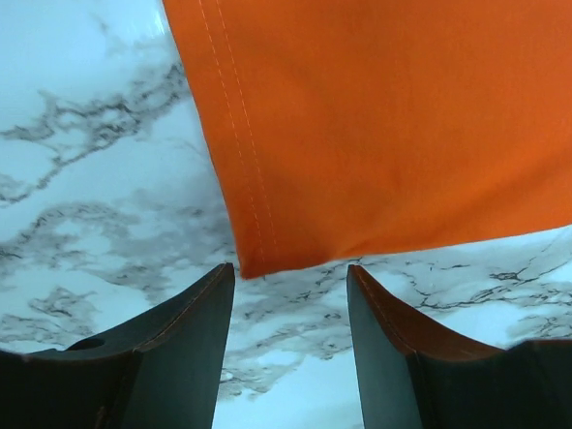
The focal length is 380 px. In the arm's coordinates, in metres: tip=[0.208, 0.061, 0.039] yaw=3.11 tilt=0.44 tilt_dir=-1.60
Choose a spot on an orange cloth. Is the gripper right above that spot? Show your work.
Orange cloth: pixel (377, 119)
Going straight down, the gripper lands at: (292, 243)
Gap right in the picture: about 0.035 m
Gap up in the picture: about 0.054 m
Picture right, in the arm's axes = (cos(yaw), sin(yaw)) = (cos(3.11), sin(3.11)) = (-1.000, 0.032)
Picture up, in the arm's axes = (-sin(yaw), cos(yaw)) = (-0.032, -1.000)
Move = gap right * picture right + gap up * picture up = 0.035 * (-1.000, 0.032) + 0.054 * (-0.032, -1.000) = (-0.037, -0.053) m
New position = tip + move = (0.208, 0.061) + (-0.037, -0.053) = (0.171, 0.008) m
Length of the move = sqrt((-0.037)^2 + (-0.053)^2) = 0.065 m
Lined up (within 0.02 m)? 0.065 >= 0.02, so no
